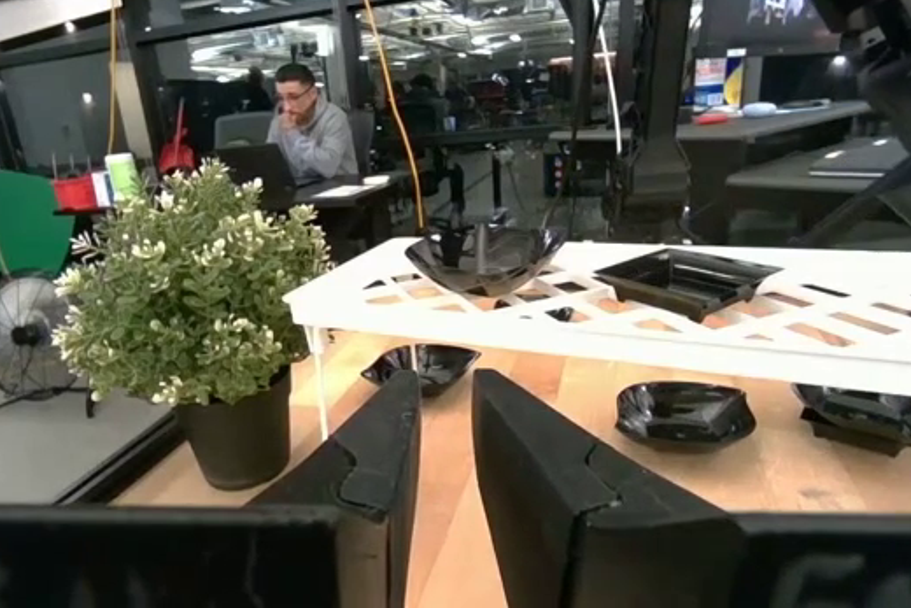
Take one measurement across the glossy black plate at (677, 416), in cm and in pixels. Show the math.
Actual span: about 8.6 cm
Edge pixels: (619, 416), (752, 416)
Span in pixels = 752 - 619 = 133 px
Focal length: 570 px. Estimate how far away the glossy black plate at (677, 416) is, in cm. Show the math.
Depth = focal length * actual span / span in pixels = 570 * 8.6 / 133 = 36.9 cm
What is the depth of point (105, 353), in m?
0.311
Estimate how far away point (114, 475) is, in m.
0.424
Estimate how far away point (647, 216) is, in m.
0.672
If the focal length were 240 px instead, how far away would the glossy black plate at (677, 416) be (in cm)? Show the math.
Depth = focal length * actual span / span in pixels = 240 * 8.6 / 133 = 15.5 cm
